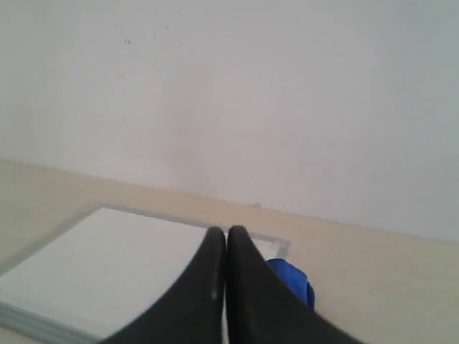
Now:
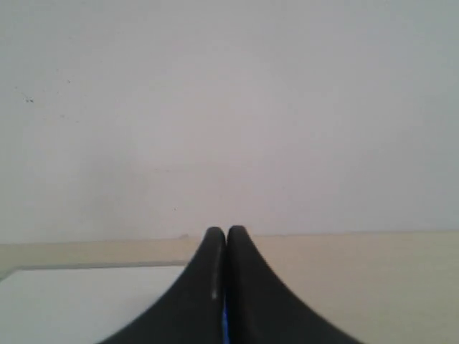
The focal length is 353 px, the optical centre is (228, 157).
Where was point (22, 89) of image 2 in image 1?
[124, 39]
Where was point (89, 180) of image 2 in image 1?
[175, 136]
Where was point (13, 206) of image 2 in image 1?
[106, 148]
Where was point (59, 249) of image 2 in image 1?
[142, 195]
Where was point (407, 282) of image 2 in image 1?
out of view
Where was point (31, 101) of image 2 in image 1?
[132, 51]
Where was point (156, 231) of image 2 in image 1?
[232, 195]
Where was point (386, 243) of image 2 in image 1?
out of view
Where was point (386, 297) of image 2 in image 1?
out of view
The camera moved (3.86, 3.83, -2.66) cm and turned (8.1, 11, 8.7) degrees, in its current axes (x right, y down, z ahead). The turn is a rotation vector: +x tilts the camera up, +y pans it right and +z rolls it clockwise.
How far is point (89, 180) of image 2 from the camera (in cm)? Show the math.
Match in image 1: (175, 136)
Lens distortion: small
Without the rotation = (175, 136) rotated by (-8.1, -11, -8.7) degrees = (104, 200)
Parallax in y = 200 − 180 = 20 px
Pixels from centre = 200 − 157 = 43 px
Depth = (focal length × move down − pixels from centre × move ahead) ÷ parallax = (353 × 3.83 − 43 × (-2.66)) ÷ 20 = (1351.99 − (-114.38)) ÷ 20 = 1466.37 ÷ 20 = 73.3 cm
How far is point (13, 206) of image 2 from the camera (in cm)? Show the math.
Match in image 1: (106, 148)
Lens distortion: small
Without the rotation = (106, 148) rotated by (-8.1, -11, -8.7) degrees = (26, 226)
Parallax in y = 226 − 206 = 20 px
Pixels from centre = 226 − 157 = 69 px
Depth = (focal length × move down − pixels from centre × move ahead) ÷ parallax = (353 × 3.83 − 69 × (-2.66)) ÷ 20 = (1351.99 − (-183.54)) ÷ 20 = 1535.53 ÷ 20 = 76.8 cm
